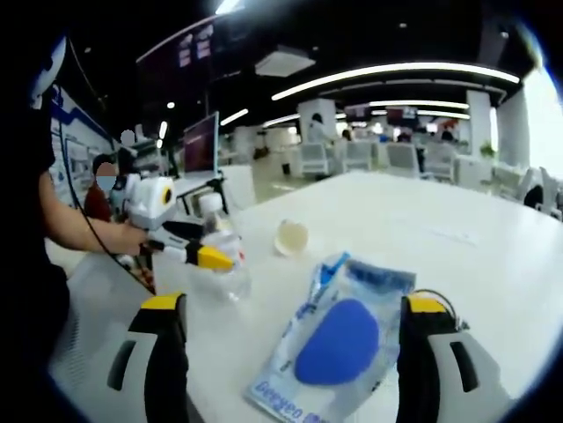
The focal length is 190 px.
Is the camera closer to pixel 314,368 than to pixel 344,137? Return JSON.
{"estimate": true}
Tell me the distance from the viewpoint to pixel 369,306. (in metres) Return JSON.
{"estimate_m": 0.18}
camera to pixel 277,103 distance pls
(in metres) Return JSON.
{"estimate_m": 4.85}
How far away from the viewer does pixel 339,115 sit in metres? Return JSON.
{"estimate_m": 5.07}
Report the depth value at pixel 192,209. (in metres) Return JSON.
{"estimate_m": 1.62}
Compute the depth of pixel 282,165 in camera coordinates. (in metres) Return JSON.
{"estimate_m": 4.86}
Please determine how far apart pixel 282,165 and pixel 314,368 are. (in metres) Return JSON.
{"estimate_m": 4.95}
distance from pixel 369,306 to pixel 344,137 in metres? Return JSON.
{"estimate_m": 3.15}
